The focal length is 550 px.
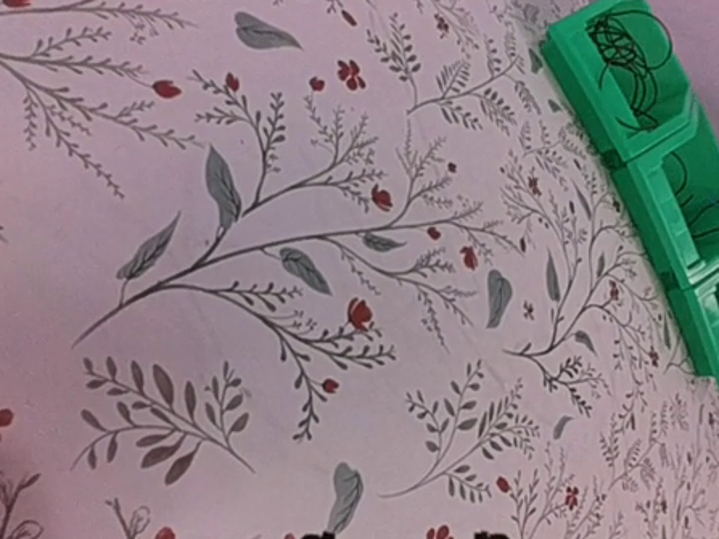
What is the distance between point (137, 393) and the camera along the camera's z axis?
0.138 metres

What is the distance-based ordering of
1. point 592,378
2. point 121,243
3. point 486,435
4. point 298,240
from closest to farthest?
point 121,243 → point 298,240 → point 486,435 → point 592,378

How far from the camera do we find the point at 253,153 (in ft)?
0.616

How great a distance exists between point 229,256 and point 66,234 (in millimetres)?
52

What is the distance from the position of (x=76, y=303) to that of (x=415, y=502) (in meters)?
0.134

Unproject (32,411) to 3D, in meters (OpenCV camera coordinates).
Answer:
(-0.082, 0.035, 0.118)

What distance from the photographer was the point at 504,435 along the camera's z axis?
232 mm

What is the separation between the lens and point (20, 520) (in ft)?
0.351

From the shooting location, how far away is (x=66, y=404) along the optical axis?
125mm

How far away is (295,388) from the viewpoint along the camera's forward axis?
0.563ft

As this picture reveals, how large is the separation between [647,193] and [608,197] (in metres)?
0.032

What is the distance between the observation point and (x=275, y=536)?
0.150 meters

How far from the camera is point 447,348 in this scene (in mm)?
225

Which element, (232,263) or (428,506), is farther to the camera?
(428,506)

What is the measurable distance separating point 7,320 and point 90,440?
37 mm

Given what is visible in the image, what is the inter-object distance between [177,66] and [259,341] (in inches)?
3.89

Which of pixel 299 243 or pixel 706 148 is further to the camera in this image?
pixel 706 148

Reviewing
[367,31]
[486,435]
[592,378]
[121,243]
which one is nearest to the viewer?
[121,243]

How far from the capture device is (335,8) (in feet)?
0.799

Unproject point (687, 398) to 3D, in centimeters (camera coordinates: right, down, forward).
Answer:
(28.9, 11.4, 41.5)

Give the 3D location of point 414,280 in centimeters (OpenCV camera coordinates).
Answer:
(2.2, 0.5, 22.3)

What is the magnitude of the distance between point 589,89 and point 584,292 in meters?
0.162

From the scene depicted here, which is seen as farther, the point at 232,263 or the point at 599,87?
the point at 599,87
